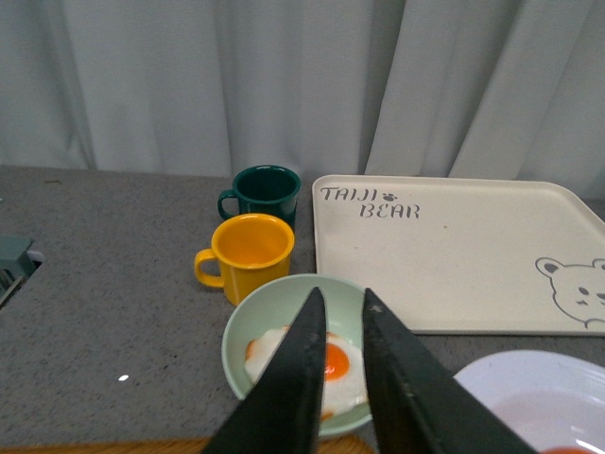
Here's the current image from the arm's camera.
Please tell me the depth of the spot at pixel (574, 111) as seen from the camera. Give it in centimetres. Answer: The spot at pixel (574, 111) sits about 48.9 cm away.
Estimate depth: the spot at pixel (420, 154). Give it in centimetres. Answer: I'd say 53.2 cm.
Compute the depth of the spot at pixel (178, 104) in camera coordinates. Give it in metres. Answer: It's 0.496 m away.
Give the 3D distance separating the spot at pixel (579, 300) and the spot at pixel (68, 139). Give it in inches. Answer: They're about 27.0 in apart.
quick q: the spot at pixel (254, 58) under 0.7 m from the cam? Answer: yes
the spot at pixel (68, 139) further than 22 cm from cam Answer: yes
